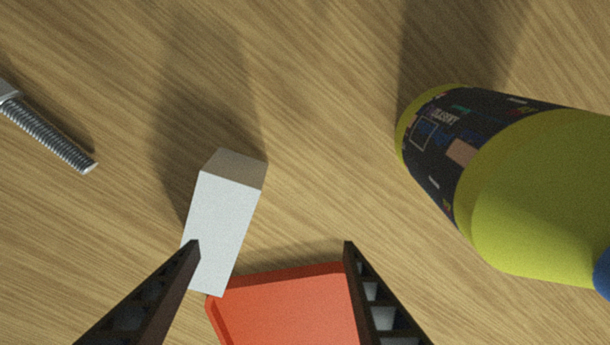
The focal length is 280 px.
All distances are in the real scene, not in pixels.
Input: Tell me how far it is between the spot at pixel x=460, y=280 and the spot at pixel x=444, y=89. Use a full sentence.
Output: The distance of the spot at pixel x=460, y=280 from the spot at pixel x=444, y=89 is about 16.6cm.
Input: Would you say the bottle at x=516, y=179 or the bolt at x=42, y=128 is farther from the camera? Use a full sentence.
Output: Of the bottle at x=516, y=179 and the bolt at x=42, y=128, the one farther from the camera is the bolt.
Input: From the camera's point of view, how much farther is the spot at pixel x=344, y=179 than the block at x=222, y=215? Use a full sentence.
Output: Taking the block at x=222, y=215 as the reference, the spot at pixel x=344, y=179 is farther away by 3.5cm.
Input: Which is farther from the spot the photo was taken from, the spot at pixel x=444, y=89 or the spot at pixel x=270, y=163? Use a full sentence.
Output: Of the spot at pixel x=444, y=89 and the spot at pixel x=270, y=163, the one with the larger depth is the spot at pixel x=270, y=163.
